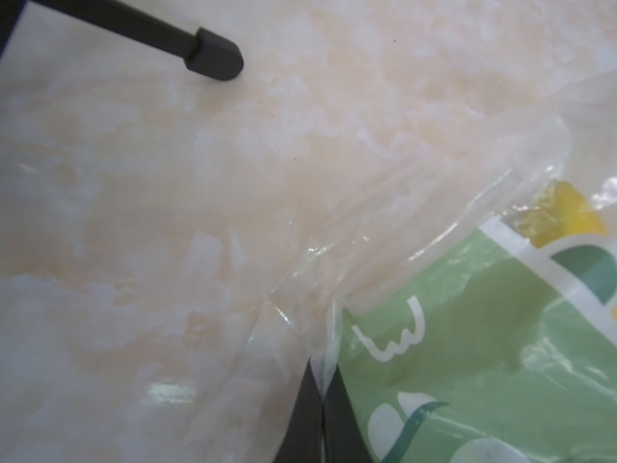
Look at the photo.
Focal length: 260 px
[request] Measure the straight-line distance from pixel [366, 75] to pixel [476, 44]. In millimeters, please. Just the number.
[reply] 74
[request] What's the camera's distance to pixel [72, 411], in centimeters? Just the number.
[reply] 9
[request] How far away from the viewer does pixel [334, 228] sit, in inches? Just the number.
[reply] 5
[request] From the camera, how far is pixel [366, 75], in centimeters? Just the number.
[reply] 13
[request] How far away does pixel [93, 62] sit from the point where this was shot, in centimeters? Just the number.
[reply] 11
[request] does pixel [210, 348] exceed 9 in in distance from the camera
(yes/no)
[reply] no
